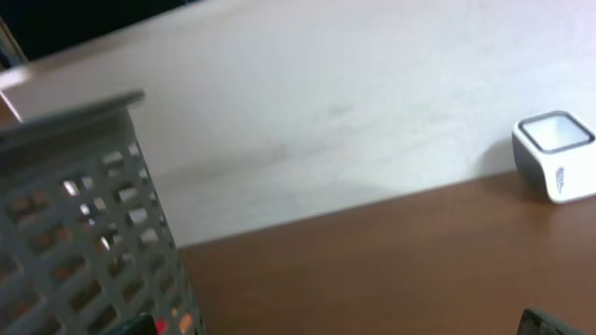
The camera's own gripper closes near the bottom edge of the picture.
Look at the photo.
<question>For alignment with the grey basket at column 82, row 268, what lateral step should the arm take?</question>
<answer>0.183 m to the left</answer>
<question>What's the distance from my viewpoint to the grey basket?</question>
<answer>0.255 m</answer>
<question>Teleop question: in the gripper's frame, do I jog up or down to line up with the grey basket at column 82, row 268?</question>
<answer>down</answer>
